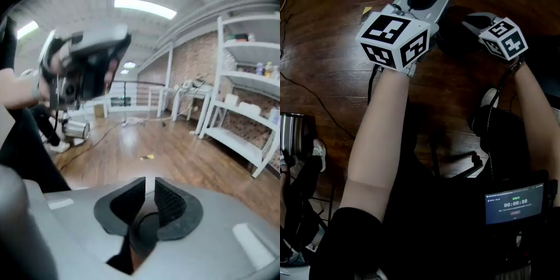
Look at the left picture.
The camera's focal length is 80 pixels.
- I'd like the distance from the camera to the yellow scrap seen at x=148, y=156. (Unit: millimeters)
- Approx. 766 millimeters
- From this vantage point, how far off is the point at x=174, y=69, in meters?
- Approx. 1.982 meters
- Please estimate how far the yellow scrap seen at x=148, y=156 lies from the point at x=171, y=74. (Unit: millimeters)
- Approx. 2915 millimeters
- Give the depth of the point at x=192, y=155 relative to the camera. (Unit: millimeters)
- Approx. 761 millimeters
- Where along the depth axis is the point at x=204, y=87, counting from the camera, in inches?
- Approx. 34.1 inches
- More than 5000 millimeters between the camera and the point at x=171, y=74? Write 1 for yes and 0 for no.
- 0
